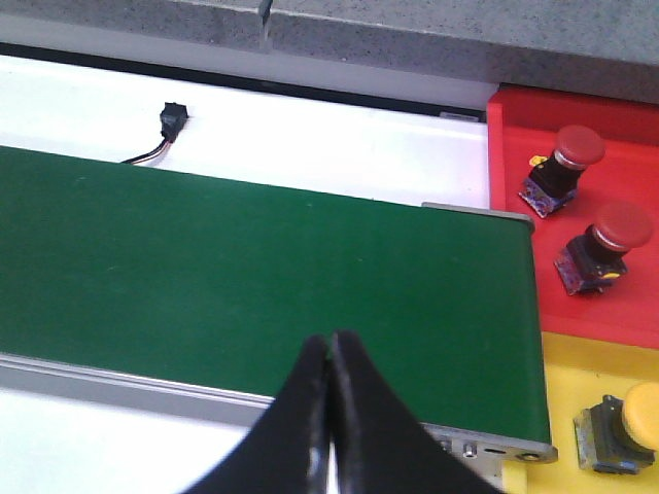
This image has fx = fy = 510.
After a quarter turn clockwise of the image, which of the yellow button seen at (x=642, y=400) or the red button seen at (x=580, y=143) lies closer to the right edge?
the red button
To move the yellow button seen at (x=642, y=400) off the picture by the shortest route, should it be slid left or right?
right
Which direction in the picture, left or right, would the red button seen at (x=580, y=143) travel if it were pushed directly away from the gripper?
right
Was the camera aimed too far left to have the yellow tray seen at (x=587, y=369) centred?
yes
